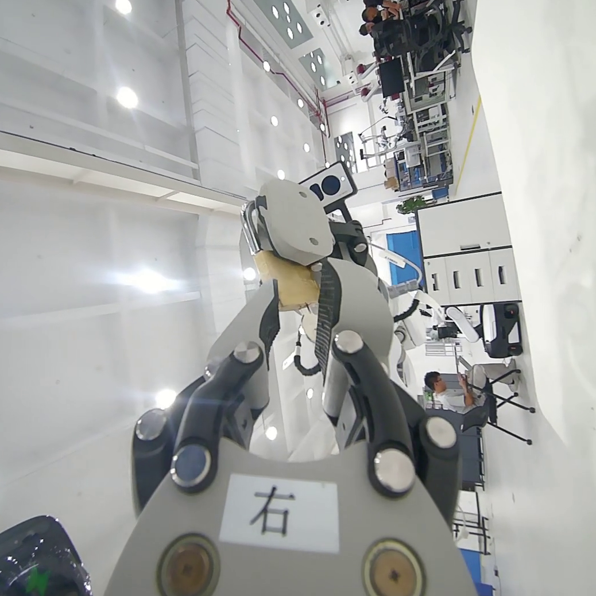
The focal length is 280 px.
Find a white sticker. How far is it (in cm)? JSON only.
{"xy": [267, 511], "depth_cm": 5.1}
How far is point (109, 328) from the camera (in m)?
3.355
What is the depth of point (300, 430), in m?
4.803
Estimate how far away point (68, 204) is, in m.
3.011
